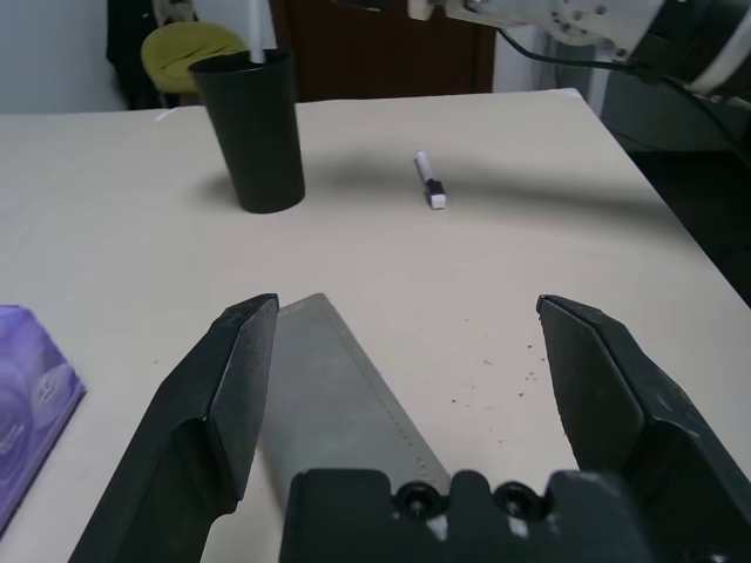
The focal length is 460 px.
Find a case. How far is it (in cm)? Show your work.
Position in the image: (339, 393)
Edges: (266, 466), (386, 384)
Size in pixels = sqrt((386 - 266)^2 + (466 - 384)^2) = 145 px
True size ≈ 6.0 cm
Depth = focal length * true size / size in pixels = 460 * 6.0 / 145 = 19.0 cm
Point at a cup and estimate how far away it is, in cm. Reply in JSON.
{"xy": [252, 135], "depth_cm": 36.1}
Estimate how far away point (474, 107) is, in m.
0.608
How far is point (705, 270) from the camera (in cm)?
28.9
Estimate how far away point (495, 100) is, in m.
0.624
